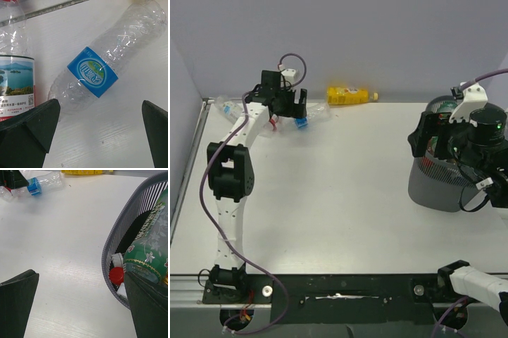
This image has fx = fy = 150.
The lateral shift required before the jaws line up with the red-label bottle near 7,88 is 11 centimeters to the left.
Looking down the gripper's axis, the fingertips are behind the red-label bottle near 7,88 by 3 centimeters.
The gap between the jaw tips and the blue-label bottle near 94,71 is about 5 centimeters.
